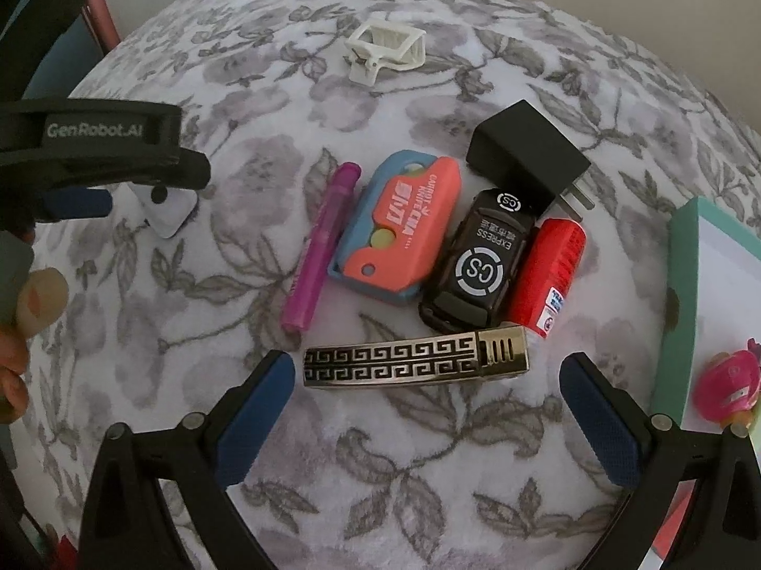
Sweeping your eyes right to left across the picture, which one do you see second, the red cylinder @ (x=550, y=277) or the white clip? the white clip
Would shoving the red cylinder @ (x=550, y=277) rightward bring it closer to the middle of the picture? no
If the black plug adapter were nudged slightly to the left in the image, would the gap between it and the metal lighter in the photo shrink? yes
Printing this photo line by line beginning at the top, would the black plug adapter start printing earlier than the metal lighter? yes
